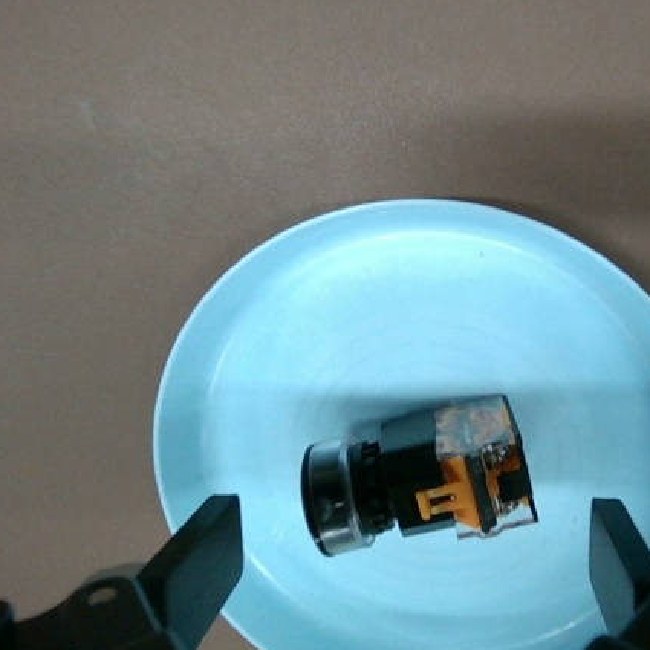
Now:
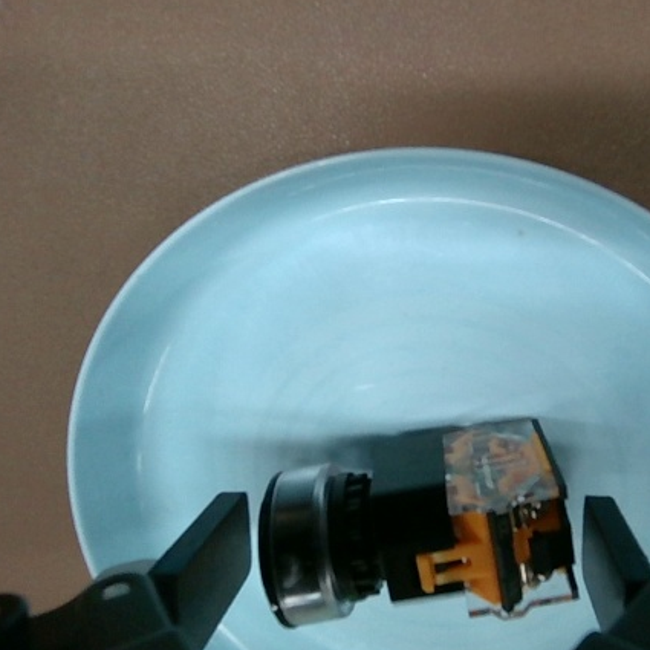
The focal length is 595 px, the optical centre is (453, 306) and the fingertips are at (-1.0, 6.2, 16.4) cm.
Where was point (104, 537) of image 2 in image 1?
[180, 486]
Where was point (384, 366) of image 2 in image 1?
[388, 359]
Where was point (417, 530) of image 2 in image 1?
[415, 474]
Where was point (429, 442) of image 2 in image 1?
[424, 416]
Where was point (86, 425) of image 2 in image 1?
[166, 416]
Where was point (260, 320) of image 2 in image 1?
[292, 331]
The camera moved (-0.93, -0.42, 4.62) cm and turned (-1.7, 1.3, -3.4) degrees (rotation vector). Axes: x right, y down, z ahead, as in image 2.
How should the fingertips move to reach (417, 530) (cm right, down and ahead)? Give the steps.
In image 1: (415, 474)
Lens distortion: small
Without the rotation = (415, 474) rotated by (1.7, -1.3, 3.4) degrees = (392, 452)
Parallax in y = 452 - 530 = -78 px
Pixels from centre = 452 - 306 = 146 px
Depth = (focal length · move down - pixels from centre · move ahead) / parallax = (595 · (-0.42) - 146 · 4.62) / (-78) = (-249.9 - 674.52) / (-78) = -924.42 / (-78) = 11.9 cm
Right of the camera = (x - centre x) · depth / focal length = (417 - 453) · 11.9 / 595 = -0.7 cm
Down from the camera = (y - centre y) · depth / focal length = (530 - 306) · 11.9 / 595 = 4.5 cm
Offset = (right, down, depth) - fingertips = (-0.7, 4.5, 11.9) - (-1.0, 6.2, 16.4) = (0.3, -1.7, -4.5) cm
Between the fingers? no
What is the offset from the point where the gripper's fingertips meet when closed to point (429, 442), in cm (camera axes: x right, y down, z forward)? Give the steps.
In image 1: (424, 416)
Lens distortion: small
Without the rotation = (424, 416) rotated by (1.7, -1.3, 3.4) degrees = (405, 396)
Parallax in y = 396 - 442 = -46 px
Pixels from centre = 396 - 306 = 90 px
Depth = (focal length · move down - pixels from centre · move ahead) / parallax = (595 · (-0.42) - 90 · 4.62) / (-46) = (-249.9 - 415.8) / (-46) = -665.7 / (-46) = 14.5 cm
Right of the camera = (x - centre x) · depth / focal length = (429 - 453) · 14.5 / 595 = -0.6 cm
Down from the camera = (y - centre y) · depth / focal length = (442 - 306) · 14.5 / 595 = 3.3 cm
Offset = (right, down, depth) - fingertips = (-0.6, 3.3, 14.5) - (-1.0, 6.2, 16.4) = (0.4, -2.9, -1.9) cm
Between the fingers? no
